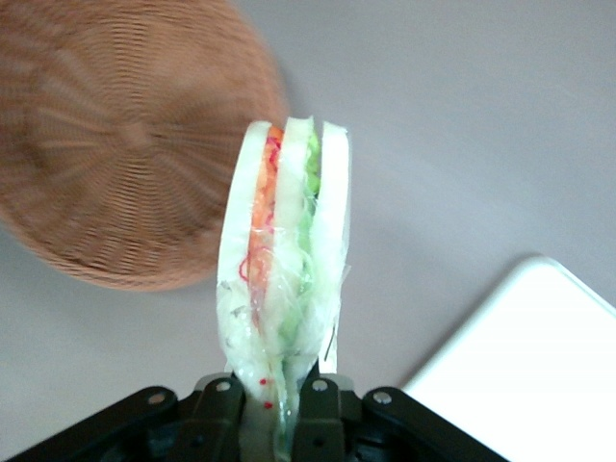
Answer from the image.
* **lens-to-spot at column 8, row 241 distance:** 411 mm
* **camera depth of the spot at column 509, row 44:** 355 mm
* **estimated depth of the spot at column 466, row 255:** 408 mm
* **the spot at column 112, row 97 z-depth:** 361 mm
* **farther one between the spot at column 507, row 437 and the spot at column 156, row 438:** the spot at column 507, row 437
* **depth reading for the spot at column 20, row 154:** 365 mm
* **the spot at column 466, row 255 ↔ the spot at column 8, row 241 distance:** 506 mm
